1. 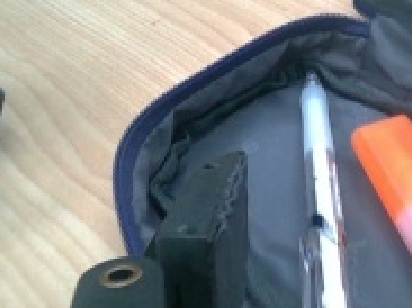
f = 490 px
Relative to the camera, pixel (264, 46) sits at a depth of 7.9 inches.
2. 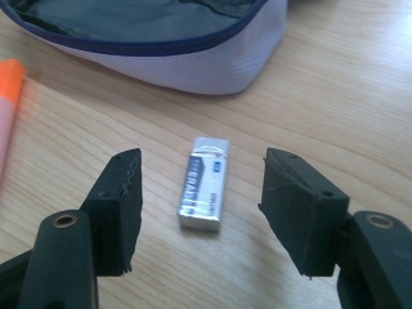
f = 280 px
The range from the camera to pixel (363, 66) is 7.2 inches.
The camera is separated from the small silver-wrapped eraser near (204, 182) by 4.9 inches.
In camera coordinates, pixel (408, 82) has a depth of 6.8 inches.
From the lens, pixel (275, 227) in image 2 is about 3.7 inches away.
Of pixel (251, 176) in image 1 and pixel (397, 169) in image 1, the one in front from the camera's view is pixel (397, 169) in image 1.
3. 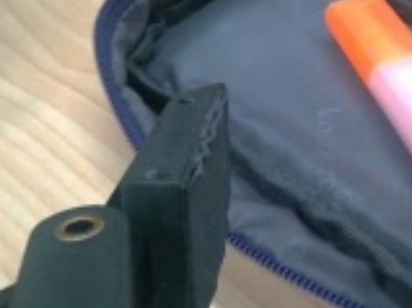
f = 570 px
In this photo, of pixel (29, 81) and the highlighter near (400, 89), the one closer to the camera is the highlighter near (400, 89).
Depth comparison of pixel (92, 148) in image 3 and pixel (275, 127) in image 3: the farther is pixel (92, 148) in image 3.
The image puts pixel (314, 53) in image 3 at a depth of 8.4 inches.
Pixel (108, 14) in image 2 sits 8.8 inches from the camera.
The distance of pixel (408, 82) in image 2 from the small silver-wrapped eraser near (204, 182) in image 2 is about 5.4 inches.
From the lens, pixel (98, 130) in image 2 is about 6.2 inches away.
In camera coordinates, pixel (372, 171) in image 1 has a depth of 6.6 inches.
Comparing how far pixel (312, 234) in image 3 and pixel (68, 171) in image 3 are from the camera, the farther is pixel (68, 171) in image 3.
